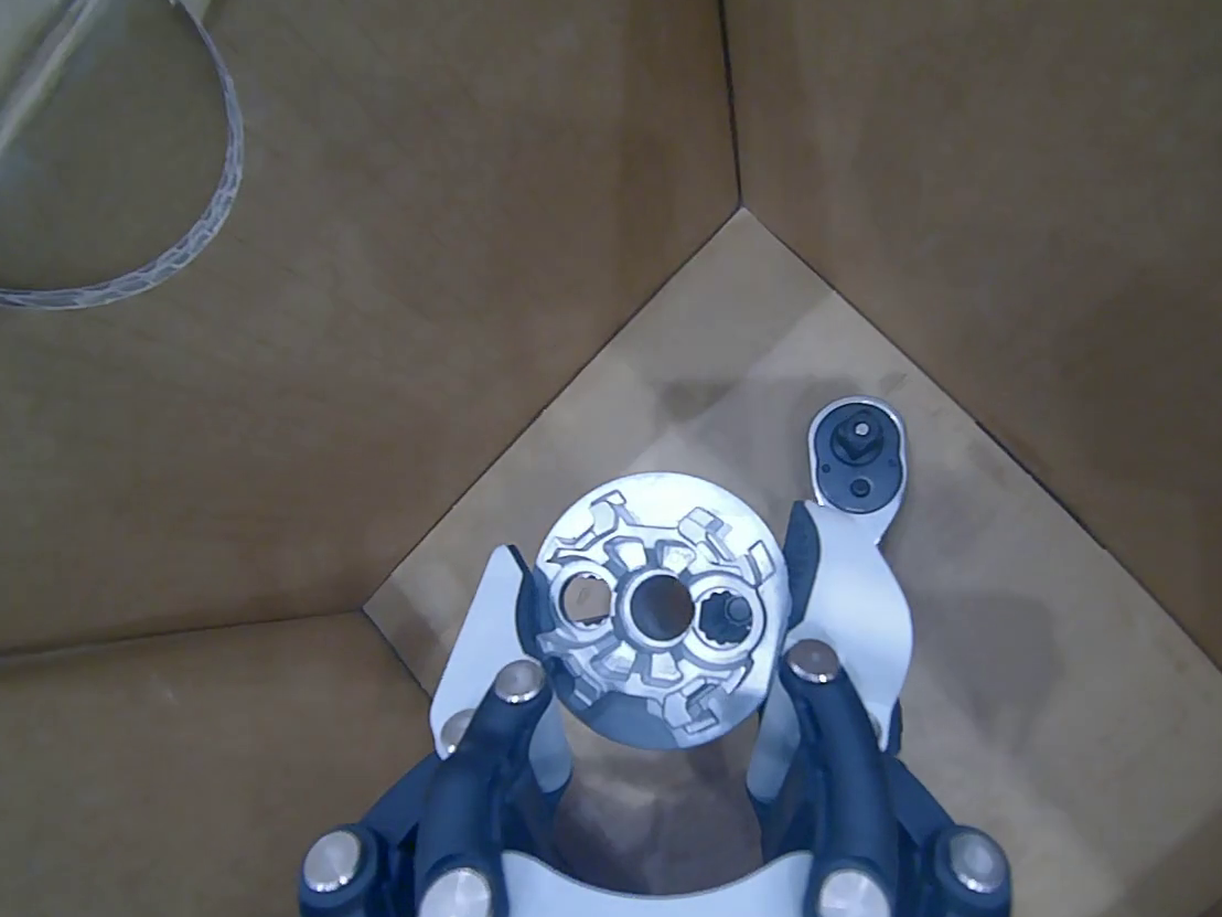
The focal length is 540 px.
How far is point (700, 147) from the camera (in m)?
0.145
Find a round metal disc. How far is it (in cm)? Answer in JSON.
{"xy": [654, 624], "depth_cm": 11.3}
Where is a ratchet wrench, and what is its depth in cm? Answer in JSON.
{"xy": [857, 456], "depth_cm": 16.3}
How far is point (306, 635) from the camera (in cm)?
18.2
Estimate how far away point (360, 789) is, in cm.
16.3
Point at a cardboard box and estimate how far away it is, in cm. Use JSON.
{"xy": [324, 382], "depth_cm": 12.0}
